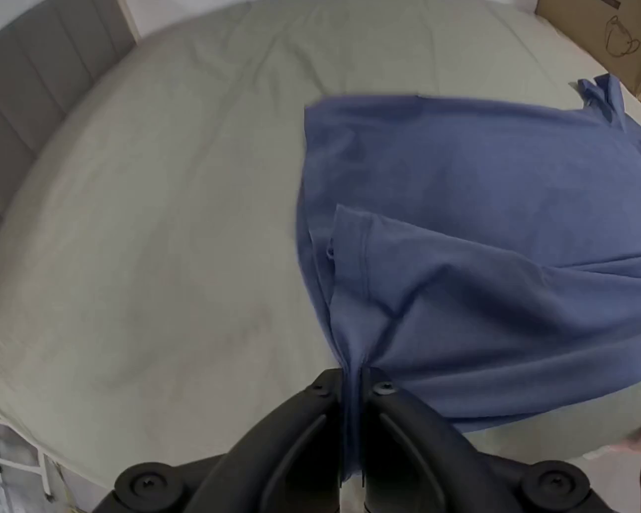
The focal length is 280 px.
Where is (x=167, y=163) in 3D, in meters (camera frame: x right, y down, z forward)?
(-0.178, -0.105, 0.287)

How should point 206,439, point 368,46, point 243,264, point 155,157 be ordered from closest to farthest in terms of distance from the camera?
point 206,439 < point 243,264 < point 155,157 < point 368,46

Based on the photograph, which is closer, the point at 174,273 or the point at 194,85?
the point at 174,273

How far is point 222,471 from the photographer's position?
0.052 metres

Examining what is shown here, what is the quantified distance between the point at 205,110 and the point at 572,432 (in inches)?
20.14

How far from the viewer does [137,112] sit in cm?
36.8

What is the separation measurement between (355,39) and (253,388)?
1.691ft

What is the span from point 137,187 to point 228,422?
0.263 m

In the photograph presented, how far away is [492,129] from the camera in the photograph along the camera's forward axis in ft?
0.818

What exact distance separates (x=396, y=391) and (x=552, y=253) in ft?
0.674

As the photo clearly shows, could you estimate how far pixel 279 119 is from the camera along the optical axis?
293 millimetres

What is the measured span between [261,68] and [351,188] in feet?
0.952

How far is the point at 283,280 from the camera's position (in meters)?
0.206

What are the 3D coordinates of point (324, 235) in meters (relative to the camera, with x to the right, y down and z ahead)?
(0.003, -0.015, 0.209)

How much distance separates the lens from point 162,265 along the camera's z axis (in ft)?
0.743

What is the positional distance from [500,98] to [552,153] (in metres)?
0.113

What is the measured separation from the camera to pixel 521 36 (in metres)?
0.410

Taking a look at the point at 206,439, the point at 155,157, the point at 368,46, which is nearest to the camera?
the point at 206,439

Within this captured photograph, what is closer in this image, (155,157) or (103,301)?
(103,301)

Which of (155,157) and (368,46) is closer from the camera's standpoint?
(155,157)

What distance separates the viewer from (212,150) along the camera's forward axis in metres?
0.284

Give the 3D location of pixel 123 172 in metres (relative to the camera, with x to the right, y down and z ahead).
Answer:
(-0.252, -0.104, 0.296)

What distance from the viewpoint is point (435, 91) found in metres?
0.295
